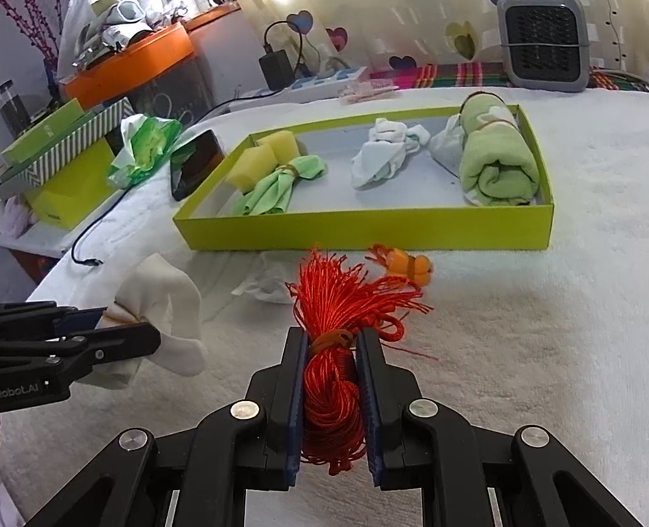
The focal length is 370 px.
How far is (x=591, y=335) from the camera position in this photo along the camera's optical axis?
0.144 metres

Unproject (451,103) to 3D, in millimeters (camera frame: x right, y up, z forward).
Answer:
(151, 189, 386)

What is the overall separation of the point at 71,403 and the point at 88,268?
190 mm

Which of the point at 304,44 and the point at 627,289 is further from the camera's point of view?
the point at 304,44

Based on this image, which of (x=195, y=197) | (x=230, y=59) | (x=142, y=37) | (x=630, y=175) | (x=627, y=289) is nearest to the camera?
(x=627, y=289)

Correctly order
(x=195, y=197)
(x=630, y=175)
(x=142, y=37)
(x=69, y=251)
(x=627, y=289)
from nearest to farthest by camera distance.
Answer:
(x=627, y=289) → (x=630, y=175) → (x=195, y=197) → (x=69, y=251) → (x=142, y=37)

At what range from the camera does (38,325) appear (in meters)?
0.177

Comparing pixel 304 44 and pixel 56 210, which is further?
pixel 304 44

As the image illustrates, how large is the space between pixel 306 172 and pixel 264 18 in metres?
0.448

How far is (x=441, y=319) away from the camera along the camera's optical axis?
0.603 feet

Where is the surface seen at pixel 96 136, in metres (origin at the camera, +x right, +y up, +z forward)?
(-0.371, 0.201, 0.483)

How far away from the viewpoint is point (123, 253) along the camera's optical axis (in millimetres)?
345

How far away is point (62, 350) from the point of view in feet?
0.449

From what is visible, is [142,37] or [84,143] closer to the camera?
[84,143]

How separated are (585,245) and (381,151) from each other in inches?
6.36

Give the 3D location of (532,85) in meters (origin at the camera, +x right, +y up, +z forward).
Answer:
(0.263, 0.222, 0.366)

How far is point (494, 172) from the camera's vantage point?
0.677 ft

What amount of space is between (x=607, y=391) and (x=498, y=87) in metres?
0.435

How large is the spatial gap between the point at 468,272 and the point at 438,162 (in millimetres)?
121

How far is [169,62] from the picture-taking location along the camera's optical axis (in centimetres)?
57.3

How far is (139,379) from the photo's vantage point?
21.3 cm

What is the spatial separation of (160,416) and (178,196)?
0.893ft

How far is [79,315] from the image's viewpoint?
18.6 centimetres
